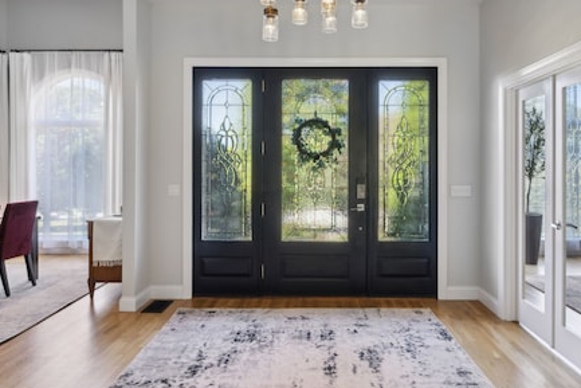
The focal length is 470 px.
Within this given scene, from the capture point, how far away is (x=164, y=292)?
4.84 meters

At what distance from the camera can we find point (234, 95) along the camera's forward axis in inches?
188

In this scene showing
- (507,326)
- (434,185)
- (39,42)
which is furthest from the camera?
(39,42)

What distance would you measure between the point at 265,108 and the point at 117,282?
2.29 m

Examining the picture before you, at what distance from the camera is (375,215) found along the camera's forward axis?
474cm

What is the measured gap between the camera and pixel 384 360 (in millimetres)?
3273

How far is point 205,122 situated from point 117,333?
2090 millimetres

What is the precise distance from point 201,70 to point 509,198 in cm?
315

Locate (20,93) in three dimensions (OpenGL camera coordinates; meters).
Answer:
(-3.63, 1.37, -6.54)

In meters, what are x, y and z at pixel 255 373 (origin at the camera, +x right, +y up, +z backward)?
(-0.22, -1.15, -3.12)

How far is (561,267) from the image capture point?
320 centimetres

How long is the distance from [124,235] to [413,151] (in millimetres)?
2888

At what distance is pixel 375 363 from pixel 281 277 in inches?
70.2

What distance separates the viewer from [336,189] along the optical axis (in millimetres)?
4760

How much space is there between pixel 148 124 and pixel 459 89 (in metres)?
3.10

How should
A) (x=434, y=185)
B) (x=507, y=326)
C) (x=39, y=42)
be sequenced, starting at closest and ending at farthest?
1. (x=507, y=326)
2. (x=434, y=185)
3. (x=39, y=42)

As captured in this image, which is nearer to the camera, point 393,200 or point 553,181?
point 553,181

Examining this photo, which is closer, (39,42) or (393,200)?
(393,200)

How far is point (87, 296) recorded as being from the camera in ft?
16.3

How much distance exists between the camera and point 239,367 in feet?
10.6

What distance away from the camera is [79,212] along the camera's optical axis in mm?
6651

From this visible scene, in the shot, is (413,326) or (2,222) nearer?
(413,326)

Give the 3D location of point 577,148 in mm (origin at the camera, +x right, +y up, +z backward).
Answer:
(1859, 295, -2960)
